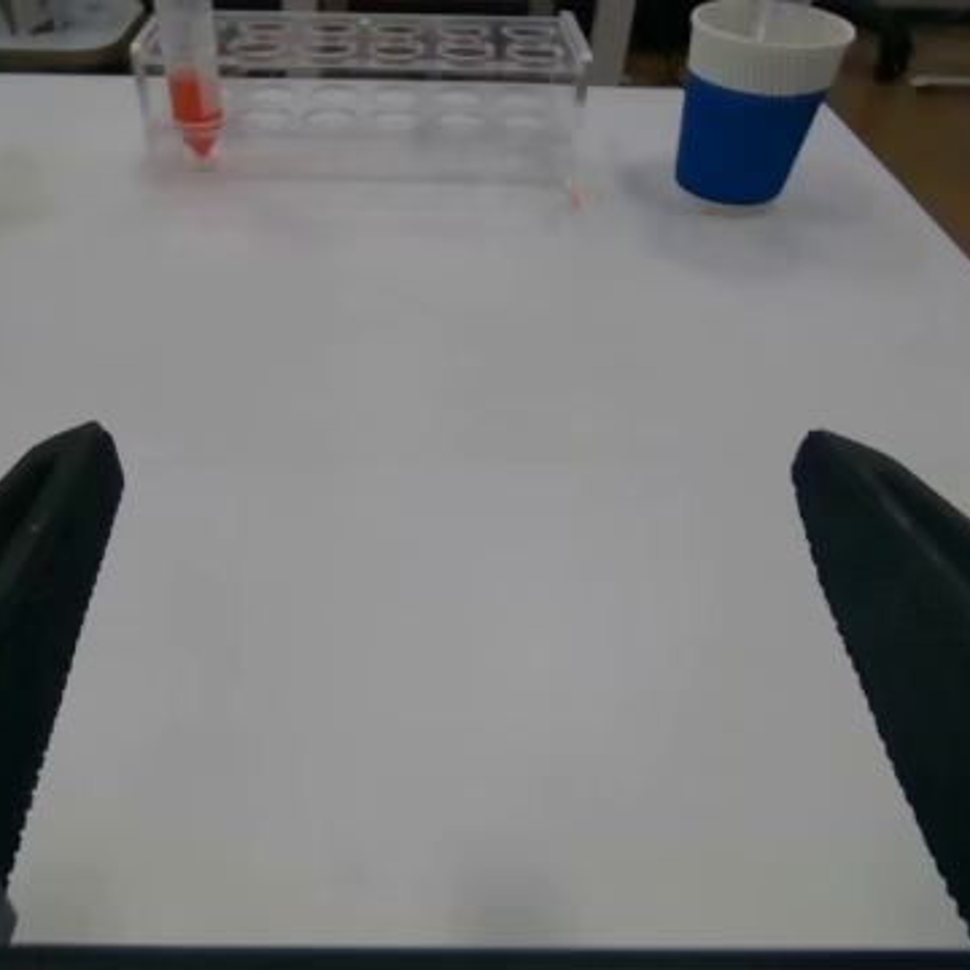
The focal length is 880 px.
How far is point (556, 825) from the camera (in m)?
0.236
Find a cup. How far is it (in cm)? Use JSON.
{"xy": [766, 49], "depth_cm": 41.7}
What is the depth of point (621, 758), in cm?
25.0
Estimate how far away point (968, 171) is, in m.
2.247
